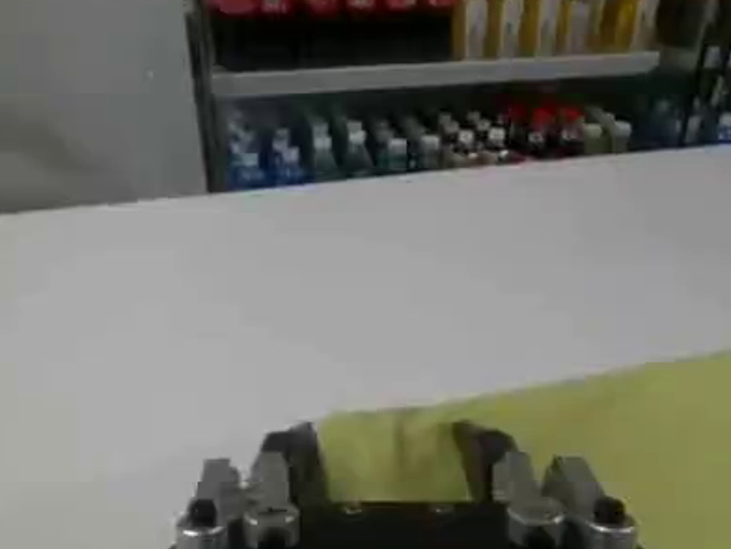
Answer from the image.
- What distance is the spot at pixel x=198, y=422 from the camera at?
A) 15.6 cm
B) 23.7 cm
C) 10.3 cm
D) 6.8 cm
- B
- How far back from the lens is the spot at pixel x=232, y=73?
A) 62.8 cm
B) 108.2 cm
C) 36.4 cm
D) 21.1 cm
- B
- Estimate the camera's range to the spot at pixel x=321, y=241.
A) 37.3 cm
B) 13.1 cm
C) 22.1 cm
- A
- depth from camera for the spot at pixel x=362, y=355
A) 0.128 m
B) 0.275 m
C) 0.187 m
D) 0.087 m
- B
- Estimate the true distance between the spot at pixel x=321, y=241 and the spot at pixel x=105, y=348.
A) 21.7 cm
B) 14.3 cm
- B
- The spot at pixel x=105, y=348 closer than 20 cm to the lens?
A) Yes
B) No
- B
